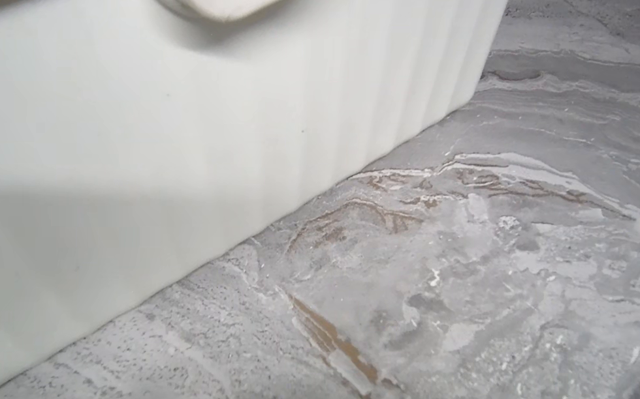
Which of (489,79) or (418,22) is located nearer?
(418,22)

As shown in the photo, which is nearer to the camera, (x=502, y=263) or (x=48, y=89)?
(x=48, y=89)

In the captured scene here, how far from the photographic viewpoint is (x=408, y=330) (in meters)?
0.174

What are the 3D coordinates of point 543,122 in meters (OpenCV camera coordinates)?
(0.123, -0.039, 0.264)

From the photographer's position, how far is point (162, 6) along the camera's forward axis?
105 mm

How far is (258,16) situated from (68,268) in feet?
0.309

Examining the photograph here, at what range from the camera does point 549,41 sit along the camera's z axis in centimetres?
32.5

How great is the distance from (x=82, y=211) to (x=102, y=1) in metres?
0.057

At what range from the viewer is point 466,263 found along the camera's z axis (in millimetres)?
197

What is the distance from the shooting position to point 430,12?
0.183 meters

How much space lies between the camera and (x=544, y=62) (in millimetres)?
306

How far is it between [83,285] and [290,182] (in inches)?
3.50

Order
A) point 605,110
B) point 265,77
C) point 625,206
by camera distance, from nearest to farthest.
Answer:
point 265,77 → point 625,206 → point 605,110

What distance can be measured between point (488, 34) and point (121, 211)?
0.189 m

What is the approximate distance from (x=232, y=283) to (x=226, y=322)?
1.9 centimetres

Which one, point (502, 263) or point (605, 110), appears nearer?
point (502, 263)

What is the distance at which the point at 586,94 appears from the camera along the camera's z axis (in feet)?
0.927

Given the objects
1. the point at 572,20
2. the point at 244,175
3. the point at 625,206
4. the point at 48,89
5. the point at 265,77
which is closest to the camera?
the point at 48,89

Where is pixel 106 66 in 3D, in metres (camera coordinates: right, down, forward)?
(-0.052, -0.030, 0.104)

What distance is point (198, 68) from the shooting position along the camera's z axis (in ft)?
0.399

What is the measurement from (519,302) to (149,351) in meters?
0.150

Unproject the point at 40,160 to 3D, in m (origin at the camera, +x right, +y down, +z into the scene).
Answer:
(-0.072, -0.009, 0.107)

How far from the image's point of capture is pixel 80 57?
9.9 centimetres
